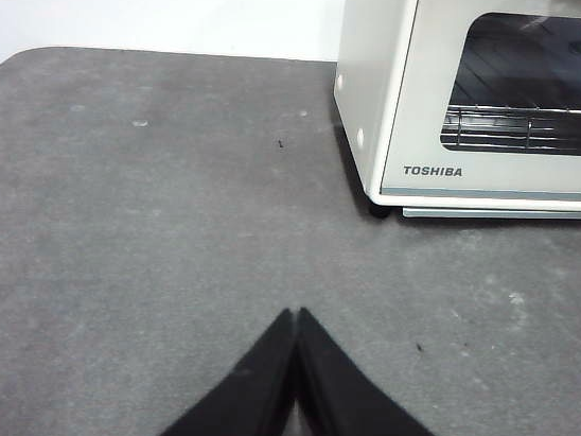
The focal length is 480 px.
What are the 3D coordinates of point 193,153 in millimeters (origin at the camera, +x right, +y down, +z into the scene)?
(-89, -60, 444)

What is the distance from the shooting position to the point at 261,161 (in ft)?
1.44

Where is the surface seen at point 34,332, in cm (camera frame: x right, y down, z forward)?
(-13.8, 6.2, 26.4)

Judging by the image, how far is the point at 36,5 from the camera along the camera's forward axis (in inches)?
25.16

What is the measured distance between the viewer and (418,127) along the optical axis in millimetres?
311

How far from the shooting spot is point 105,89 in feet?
1.82

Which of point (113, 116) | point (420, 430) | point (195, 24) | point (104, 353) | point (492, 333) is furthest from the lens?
point (195, 24)

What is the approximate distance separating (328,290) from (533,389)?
12.4cm

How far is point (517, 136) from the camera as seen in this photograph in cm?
32.0

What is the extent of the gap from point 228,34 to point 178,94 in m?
0.17

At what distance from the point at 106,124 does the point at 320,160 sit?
8.55 inches

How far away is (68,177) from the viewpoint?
0.39 meters

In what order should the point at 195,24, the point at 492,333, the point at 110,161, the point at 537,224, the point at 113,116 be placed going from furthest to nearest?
1. the point at 195,24
2. the point at 113,116
3. the point at 110,161
4. the point at 537,224
5. the point at 492,333

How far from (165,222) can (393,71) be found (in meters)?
0.19

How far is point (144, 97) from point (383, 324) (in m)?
0.40

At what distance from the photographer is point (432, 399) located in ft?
0.80

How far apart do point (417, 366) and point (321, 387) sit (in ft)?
0.64

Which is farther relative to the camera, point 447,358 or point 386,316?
point 386,316

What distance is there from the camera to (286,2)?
2.135 ft

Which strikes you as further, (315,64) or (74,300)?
(315,64)

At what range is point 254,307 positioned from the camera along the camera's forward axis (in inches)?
11.39

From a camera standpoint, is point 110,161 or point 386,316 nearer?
point 386,316

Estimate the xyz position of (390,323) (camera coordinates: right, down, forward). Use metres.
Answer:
(0.059, 0.062, 0.285)
